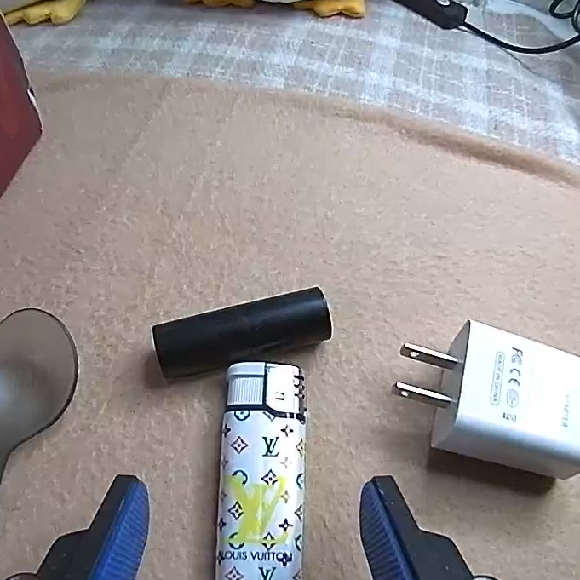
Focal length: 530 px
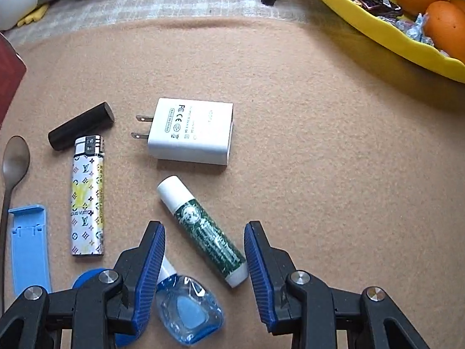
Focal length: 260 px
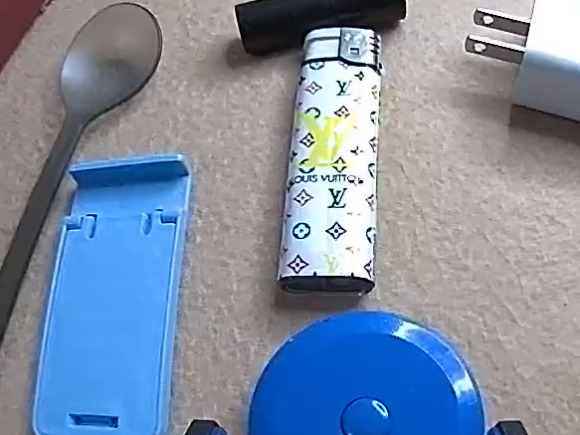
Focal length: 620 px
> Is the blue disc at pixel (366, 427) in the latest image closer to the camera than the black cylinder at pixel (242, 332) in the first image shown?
Yep
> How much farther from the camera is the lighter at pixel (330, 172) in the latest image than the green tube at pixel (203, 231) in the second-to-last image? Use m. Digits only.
0.020
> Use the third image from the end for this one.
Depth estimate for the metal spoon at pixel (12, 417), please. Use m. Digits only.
0.152
